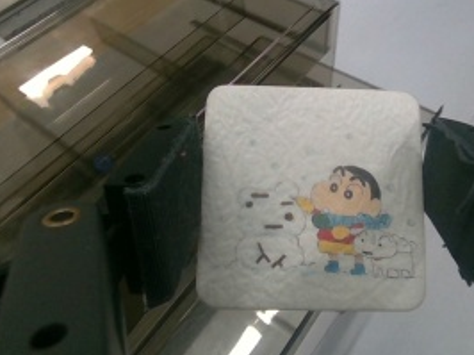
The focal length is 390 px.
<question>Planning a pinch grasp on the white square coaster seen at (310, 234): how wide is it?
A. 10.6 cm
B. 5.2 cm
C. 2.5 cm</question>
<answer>B</answer>
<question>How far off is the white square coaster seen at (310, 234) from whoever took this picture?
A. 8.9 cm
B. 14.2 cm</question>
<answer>A</answer>
